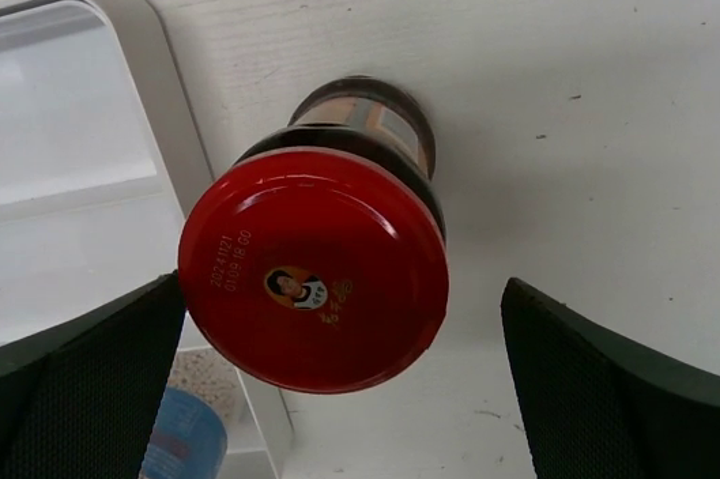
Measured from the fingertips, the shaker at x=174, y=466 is 14.0 cm away.
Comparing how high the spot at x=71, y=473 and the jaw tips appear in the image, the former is lower.
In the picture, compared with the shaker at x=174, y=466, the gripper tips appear higher.
